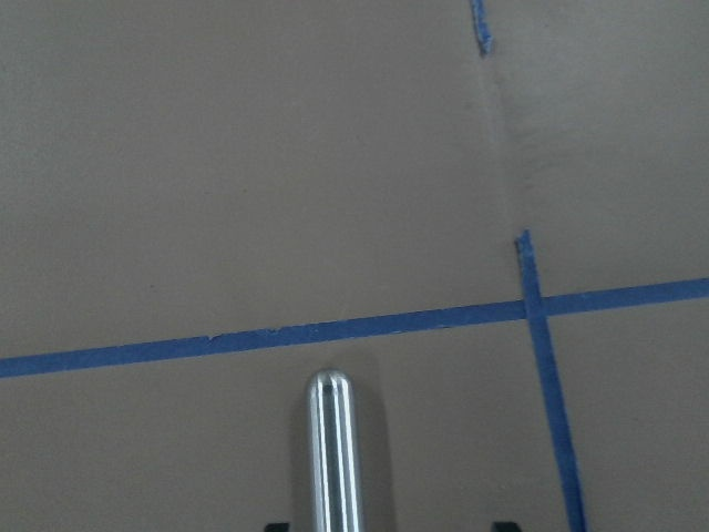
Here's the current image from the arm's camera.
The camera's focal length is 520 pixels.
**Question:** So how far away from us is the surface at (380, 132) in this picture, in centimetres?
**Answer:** 28.5 centimetres

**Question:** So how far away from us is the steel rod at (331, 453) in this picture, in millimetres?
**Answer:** 248 millimetres

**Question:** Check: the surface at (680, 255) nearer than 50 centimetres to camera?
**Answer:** Yes

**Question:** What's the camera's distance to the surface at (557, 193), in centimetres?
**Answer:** 27.6 centimetres

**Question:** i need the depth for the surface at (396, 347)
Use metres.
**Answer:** 0.262 metres

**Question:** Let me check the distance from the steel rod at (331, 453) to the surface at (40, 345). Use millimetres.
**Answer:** 160 millimetres

